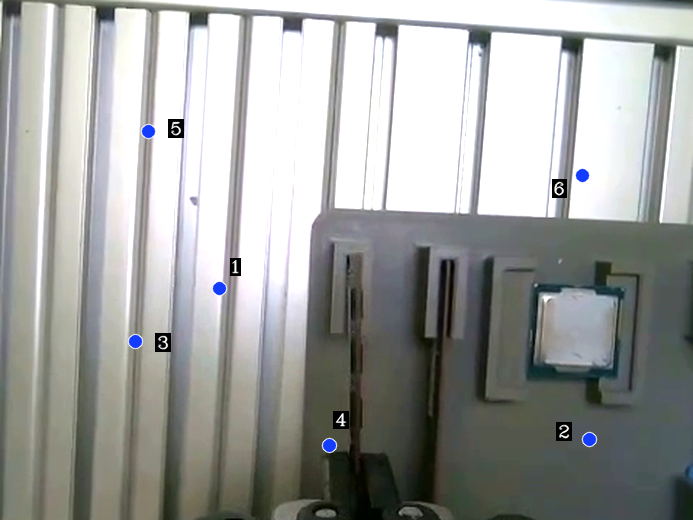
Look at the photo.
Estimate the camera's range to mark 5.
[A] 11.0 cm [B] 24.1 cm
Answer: B
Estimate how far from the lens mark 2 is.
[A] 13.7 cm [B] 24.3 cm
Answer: B
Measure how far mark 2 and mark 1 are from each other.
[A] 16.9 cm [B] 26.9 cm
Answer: A
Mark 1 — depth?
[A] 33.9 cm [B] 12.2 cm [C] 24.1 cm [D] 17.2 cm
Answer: C
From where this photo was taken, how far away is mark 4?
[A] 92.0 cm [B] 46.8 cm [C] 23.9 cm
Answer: C
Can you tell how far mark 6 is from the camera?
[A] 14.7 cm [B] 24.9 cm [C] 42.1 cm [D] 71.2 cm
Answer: B
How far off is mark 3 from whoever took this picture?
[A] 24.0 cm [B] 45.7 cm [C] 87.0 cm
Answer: A
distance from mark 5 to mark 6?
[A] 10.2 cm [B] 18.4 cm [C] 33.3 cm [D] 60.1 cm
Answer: B
